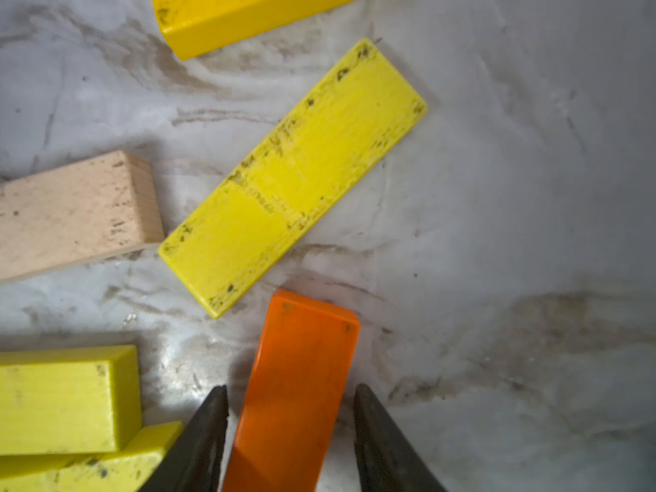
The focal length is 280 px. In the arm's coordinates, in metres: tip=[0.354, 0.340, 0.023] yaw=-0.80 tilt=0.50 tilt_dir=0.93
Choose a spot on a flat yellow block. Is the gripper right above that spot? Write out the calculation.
Flat yellow block: at (291, 178)
Spot straight below the gripper: (293, 401)
Error right in the image ≈ 0.000 m
Error up in the image ≈ 0.069 m
Image right, in the arm's axes = (cos(yaw), sin(yaw)) = (cos(-0.80), sin(-0.80)) = (0.697, -0.717)
Image up, in the arm's axes = (-sin(yaw), cos(yaw)) = (0.717, 0.697)
Move = error right × image right + error up × image up = 0.000 × (0.697, -0.717) + 0.069 × (0.717, 0.697) = (0.049, 0.048) m
Goal = tip + move = (0.354, 0.340) + (0.049, 0.048) = (0.403, 0.388) m
Length of the move = √(0.049² + 0.048²) = 0.069 m
Lined up (within 0.02 m)? 0.069 ≥ 0.02, so no
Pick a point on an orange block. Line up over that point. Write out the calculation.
Orange block: at (304, 341)
Spot straight below the gripper: (293, 401)
Error right in the image ≈ 0.004 m
Error up in the image ≈ 0.023 m
Image right, in the arm's axes = (cos(yaw), sin(yaw)) = (cos(-0.80), sin(-0.80)) = (0.697, -0.717)
Image up, in the arm's axes = (-sin(yaw), cos(yaw)) = (0.717, 0.697)
Move = error right × image right + error up × image up = 0.004 × (0.697, -0.717) + 0.023 × (0.717, 0.697) = (0.019, 0.013) m
Goal = tip + move = (0.354, 0.340) + (0.019, 0.013) = (0.373, 0.353) m
Length of the move = √(0.019² + 0.013²) = 0.023 m
Lined up already (within 0.02 m)? 0.023 ≥ 0.02, so no
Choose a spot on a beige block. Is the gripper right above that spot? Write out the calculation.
Beige block: at (31, 222)
Spot straight below the gripper: (293, 401)
Error right in the image ≈ -0.086 m
Error up in the image ≈ 0.057 m
Image right, in the arm's axes = (cos(yaw), sin(yaw)) = (cos(-0.80), sin(-0.80)) = (0.697, -0.717)
Image up, in the arm's axes = (-sin(yaw), cos(yaw)) = (0.717, 0.697)
Move = error right × image right + error up × image up = -0.086 × (0.697, -0.717) + 0.057 × (0.717, 0.697) = (-0.019, 0.101) m
Goal = tip + move = (0.354, 0.340) + (-0.019, 0.101) = (0.335, 0.441) m
Length of the move = √((-0.019)² + 0.101²) = 0.103 m
Lined up (within 0.02 m)? 0.103 ≥ 0.02, so no
